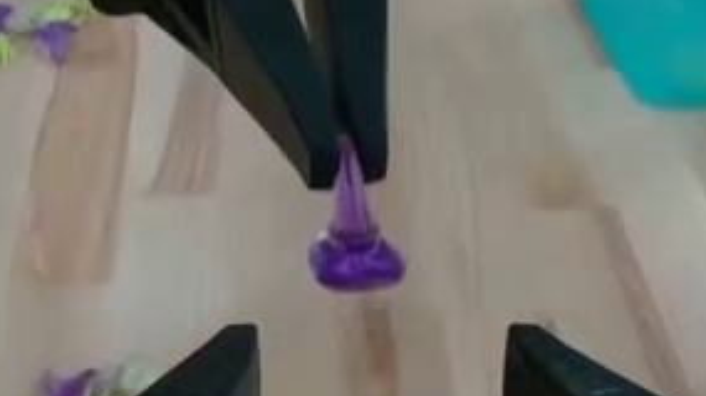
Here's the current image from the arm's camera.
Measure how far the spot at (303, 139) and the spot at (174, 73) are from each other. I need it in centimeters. 31cm.
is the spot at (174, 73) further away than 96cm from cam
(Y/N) N.
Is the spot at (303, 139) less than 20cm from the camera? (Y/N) Y.
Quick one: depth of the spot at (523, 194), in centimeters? 37cm.
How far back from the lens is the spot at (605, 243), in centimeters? 35cm.
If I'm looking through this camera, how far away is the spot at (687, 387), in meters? 0.30m.
